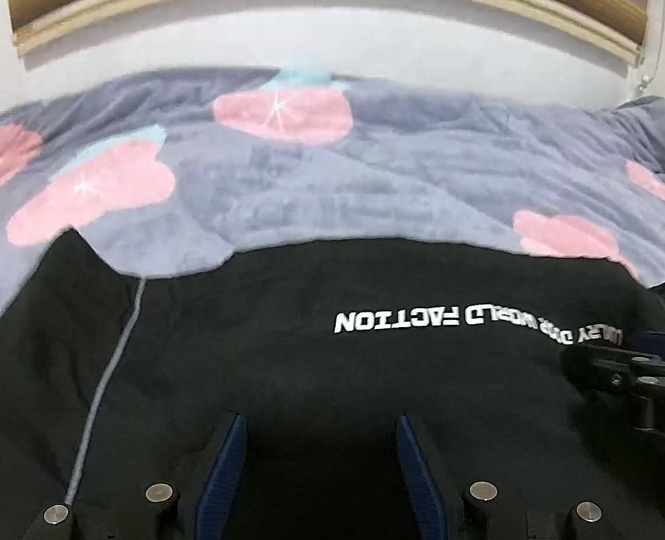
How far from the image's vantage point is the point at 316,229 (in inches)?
12.56

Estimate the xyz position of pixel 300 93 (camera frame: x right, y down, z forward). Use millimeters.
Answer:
(-47, -279, 530)

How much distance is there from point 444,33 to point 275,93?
0.349m

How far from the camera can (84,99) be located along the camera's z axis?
509 millimetres

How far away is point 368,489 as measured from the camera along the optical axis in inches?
4.00

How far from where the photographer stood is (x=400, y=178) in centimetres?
40.0

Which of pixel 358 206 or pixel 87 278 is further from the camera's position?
pixel 358 206

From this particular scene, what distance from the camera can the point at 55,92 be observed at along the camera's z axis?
0.522m

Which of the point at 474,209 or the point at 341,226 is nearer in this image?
the point at 341,226

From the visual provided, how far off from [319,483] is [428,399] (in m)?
0.048

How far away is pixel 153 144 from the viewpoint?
43.9 centimetres

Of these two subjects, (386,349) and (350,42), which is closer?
(386,349)

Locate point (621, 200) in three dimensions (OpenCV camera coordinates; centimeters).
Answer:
(42.5, -12.3, 41.5)

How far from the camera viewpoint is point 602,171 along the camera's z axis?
0.478 metres

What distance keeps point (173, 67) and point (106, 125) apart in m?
0.161

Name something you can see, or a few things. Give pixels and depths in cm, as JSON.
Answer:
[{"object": "bed", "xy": [272, 187], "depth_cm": 37.1}, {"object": "black garment", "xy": [332, 383], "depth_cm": 12.4}]

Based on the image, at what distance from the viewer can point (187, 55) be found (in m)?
0.554

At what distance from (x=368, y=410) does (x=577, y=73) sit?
2.931ft
